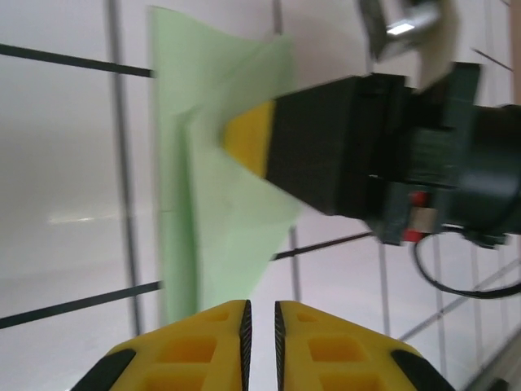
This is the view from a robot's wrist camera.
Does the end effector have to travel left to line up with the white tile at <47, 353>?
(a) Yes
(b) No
(a)
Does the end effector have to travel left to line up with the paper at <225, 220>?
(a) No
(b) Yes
(b)
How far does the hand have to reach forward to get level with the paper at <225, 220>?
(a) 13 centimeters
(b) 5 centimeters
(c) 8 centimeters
(c)
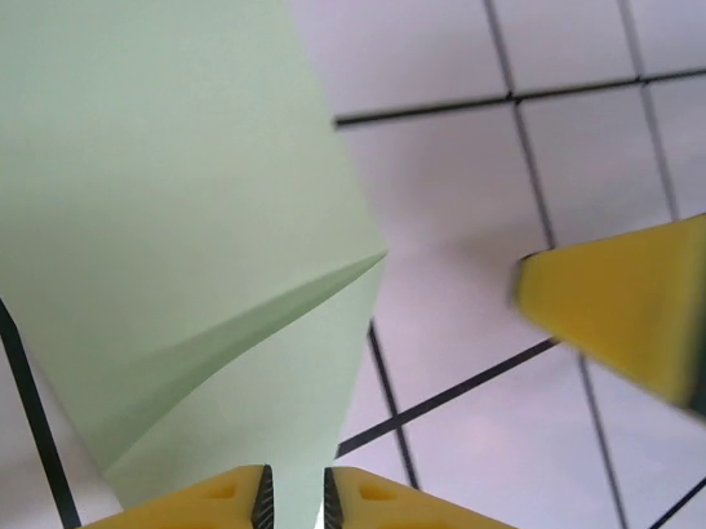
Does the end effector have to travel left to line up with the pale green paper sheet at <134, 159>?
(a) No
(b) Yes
(b)
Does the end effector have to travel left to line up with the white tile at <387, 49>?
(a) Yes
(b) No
(b)
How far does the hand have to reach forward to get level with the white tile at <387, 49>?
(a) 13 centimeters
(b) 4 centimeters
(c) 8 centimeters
(a)
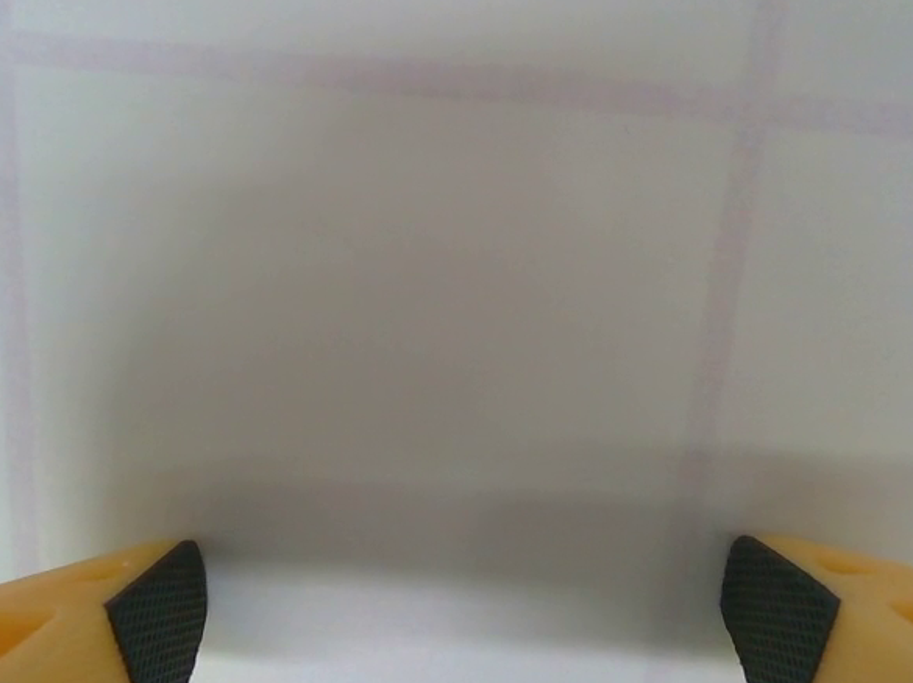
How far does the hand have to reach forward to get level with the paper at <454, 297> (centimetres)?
1 centimeter
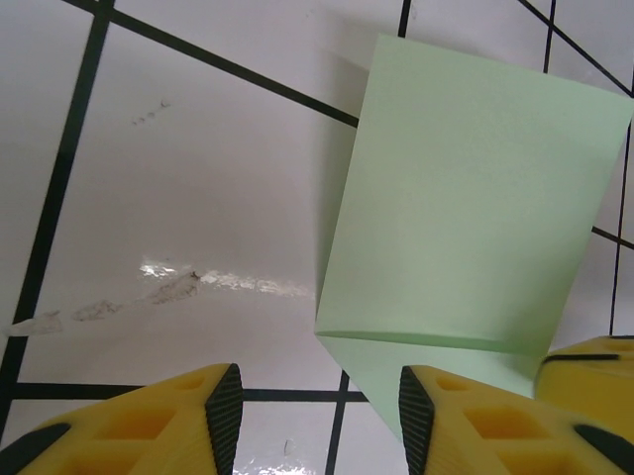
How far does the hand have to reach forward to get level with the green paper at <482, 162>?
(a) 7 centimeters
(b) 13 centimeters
(a)
